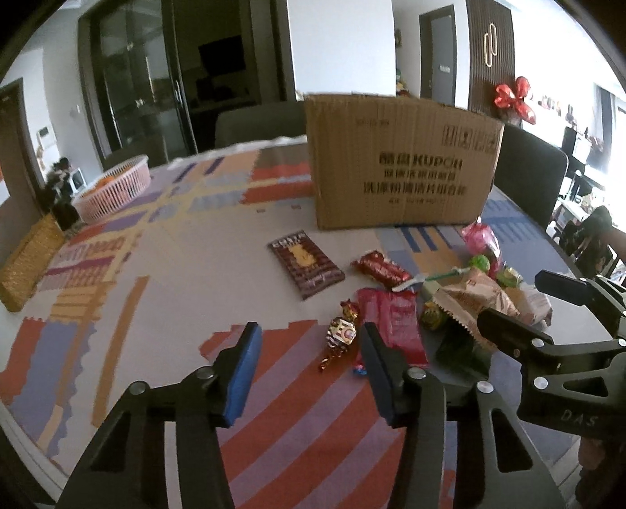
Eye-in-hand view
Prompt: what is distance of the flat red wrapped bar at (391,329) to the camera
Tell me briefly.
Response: 170 millimetres from the camera.

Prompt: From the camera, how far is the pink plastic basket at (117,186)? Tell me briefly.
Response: I'd say 404 millimetres.

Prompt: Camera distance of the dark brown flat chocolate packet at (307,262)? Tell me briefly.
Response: The camera is 239 millimetres from the dark brown flat chocolate packet at (307,262).

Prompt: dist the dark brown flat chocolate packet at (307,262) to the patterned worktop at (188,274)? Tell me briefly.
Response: Best guess: 139 millimetres.

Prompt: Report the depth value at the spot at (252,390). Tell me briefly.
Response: About 158 millimetres.

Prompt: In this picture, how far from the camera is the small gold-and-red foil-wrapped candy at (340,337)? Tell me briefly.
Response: Approximately 169 millimetres.

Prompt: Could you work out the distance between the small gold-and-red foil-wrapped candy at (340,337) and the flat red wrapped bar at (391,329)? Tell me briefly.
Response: ~39 millimetres

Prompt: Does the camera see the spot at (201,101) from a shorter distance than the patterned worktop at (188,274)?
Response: Nope.

